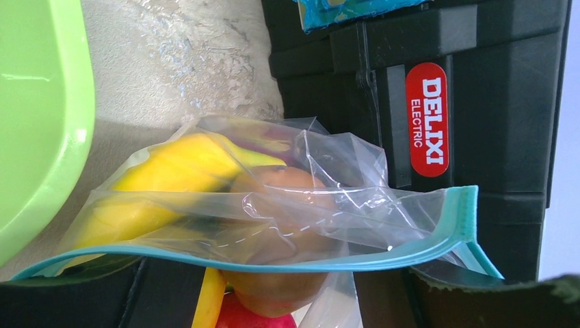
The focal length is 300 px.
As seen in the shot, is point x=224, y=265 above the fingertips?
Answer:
no
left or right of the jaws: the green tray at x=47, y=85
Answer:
left
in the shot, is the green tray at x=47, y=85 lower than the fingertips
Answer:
no
